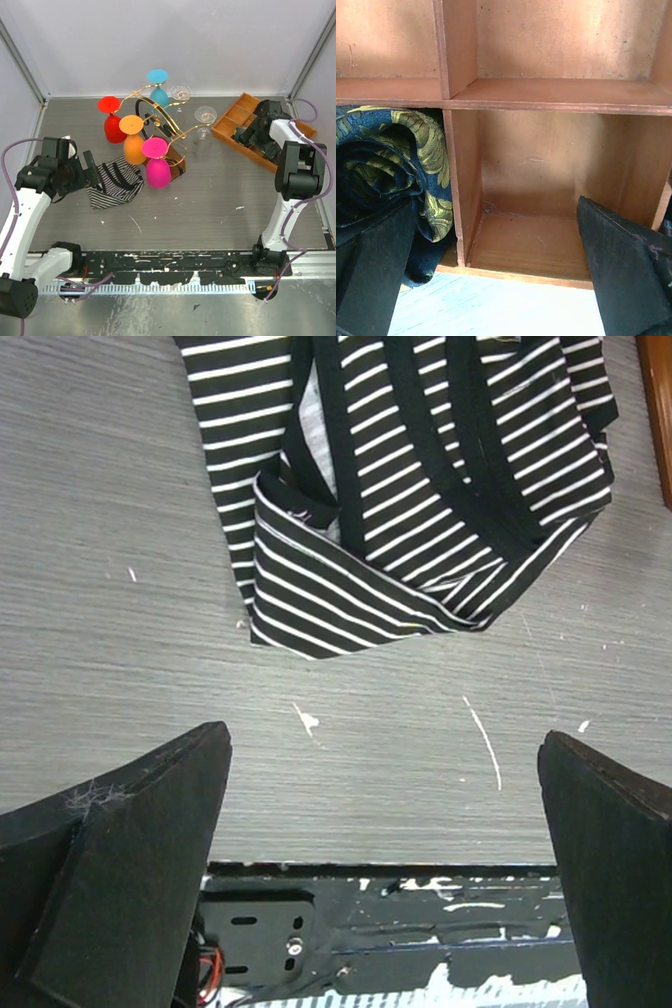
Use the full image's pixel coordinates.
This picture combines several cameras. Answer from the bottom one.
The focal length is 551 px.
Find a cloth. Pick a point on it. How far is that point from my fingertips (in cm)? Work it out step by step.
Where the fingertips would meet: pixel (382, 737), depth ≈ 14.9 cm
Cloth: pixel (419, 476), depth ≈ 27.6 cm
Ahead = object depth - fingertip depth = 27.6 - 14.9 = 12.7 cm
Right of the fingertips ≈ 1.6 cm
Down from the fingertips ≈ -11.7 cm
Straight-line distance = √(ahead² + right² + down²) = √(12.7² + 1.6² + (-11.7)²) = 17.3 cm
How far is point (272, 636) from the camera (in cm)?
26.6
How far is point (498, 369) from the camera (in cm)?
27.2
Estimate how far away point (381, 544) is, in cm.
27.6
